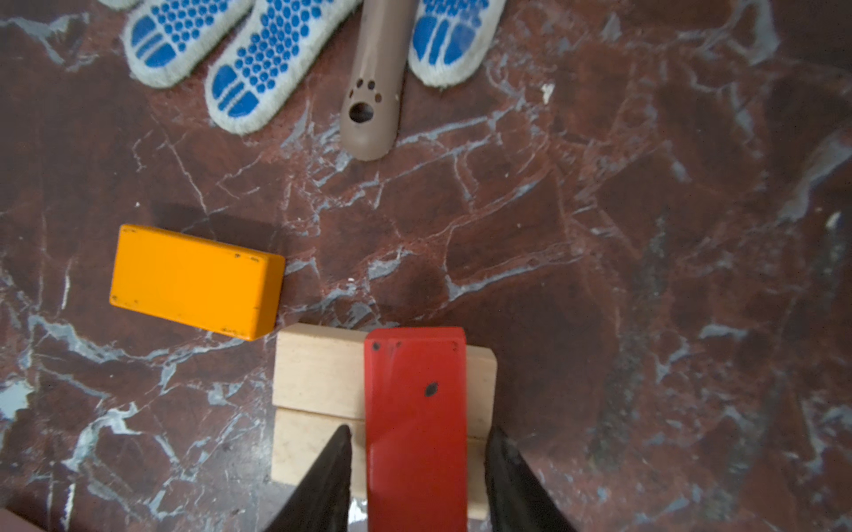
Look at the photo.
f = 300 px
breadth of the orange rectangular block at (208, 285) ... 2.9 centimetres
